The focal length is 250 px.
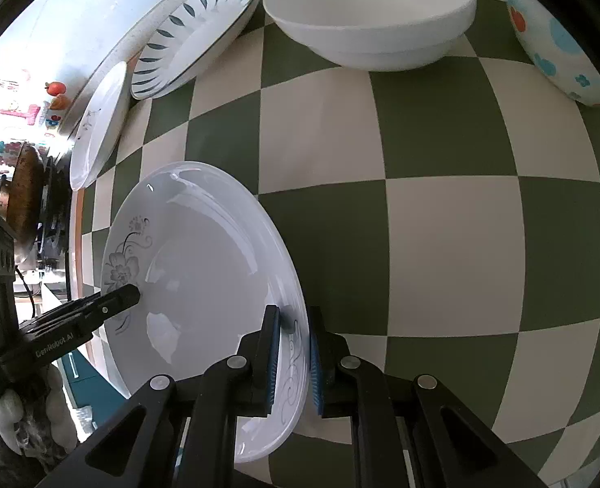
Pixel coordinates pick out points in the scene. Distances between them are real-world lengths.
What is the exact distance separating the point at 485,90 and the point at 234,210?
6.11 inches

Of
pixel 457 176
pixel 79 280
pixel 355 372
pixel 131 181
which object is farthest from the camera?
pixel 79 280

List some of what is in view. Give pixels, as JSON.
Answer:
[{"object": "dark pan", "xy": [24, 187]}, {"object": "white bowl", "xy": [371, 17]}]

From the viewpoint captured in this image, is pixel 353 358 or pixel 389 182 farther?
pixel 389 182

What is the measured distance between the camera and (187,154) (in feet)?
0.584

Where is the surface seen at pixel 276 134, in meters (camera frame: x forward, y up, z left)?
(0.144, 0.067, 0.014)

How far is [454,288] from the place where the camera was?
0.336 ft

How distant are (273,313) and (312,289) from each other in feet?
0.108

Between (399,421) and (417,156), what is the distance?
0.115 meters

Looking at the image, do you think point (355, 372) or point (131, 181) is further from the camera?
point (131, 181)

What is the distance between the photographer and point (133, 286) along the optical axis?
0.176 metres

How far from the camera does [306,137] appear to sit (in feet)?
0.446

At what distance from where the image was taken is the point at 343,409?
0.206 ft

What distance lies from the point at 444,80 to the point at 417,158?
55 millimetres

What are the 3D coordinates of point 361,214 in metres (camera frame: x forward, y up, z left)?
(0.123, 0.014, -0.030)

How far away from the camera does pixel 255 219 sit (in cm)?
10.9

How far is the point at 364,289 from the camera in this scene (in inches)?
4.76

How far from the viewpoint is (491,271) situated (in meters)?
0.095
